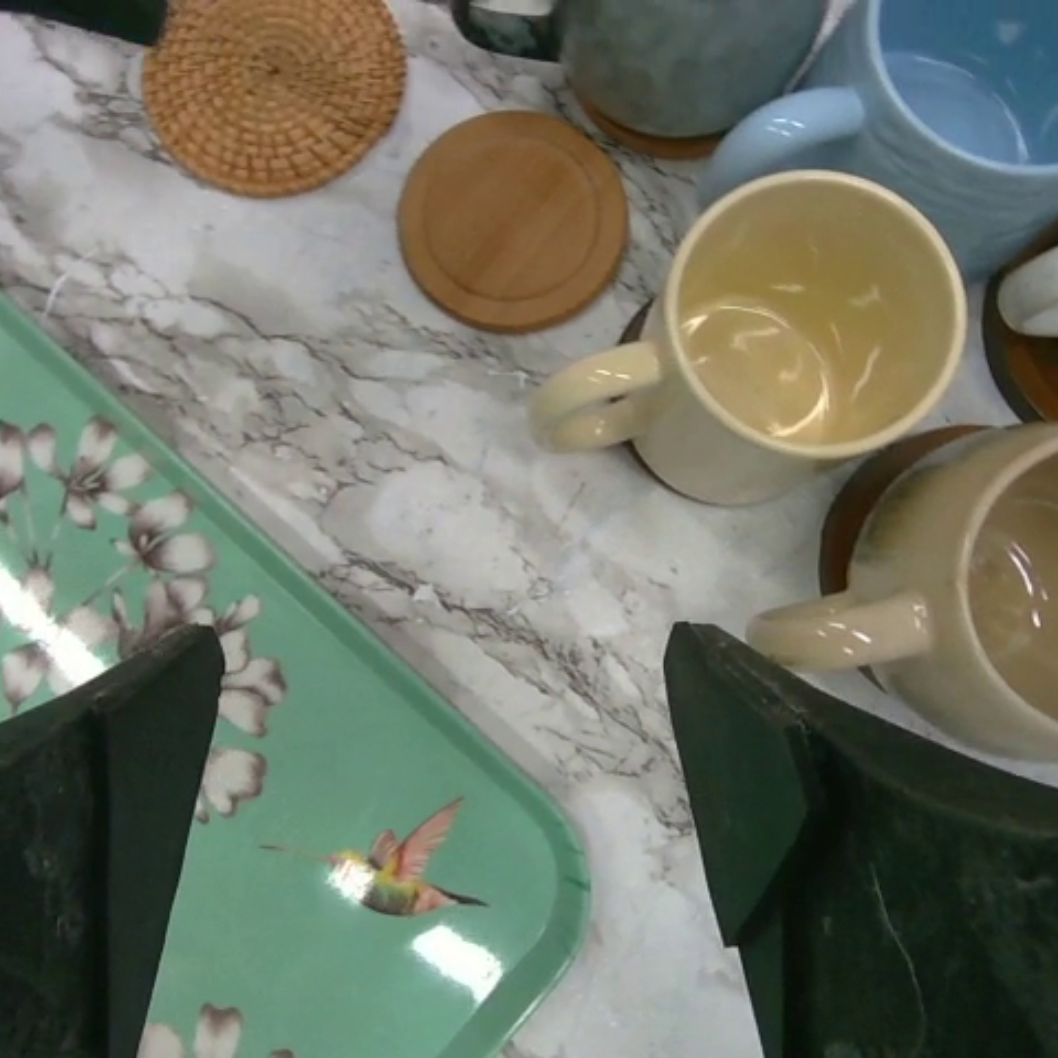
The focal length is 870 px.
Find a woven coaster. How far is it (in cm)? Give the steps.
Pixel: (270, 93)
Endpoints: (144, 98), (400, 98)
Size in pixels = 400 - 144 = 256 px
Physical size ≈ 10.5 cm
Depth = focal length · physical size / size in pixels = 870 · 10.5 / 256 = 35.7 cm
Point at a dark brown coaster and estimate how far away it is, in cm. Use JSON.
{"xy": [1048, 384], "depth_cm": 31.7}
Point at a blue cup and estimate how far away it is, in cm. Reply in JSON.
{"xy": [990, 111], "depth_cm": 32.7}
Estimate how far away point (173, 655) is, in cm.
12.5
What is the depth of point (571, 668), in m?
0.326
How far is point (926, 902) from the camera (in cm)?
6.6
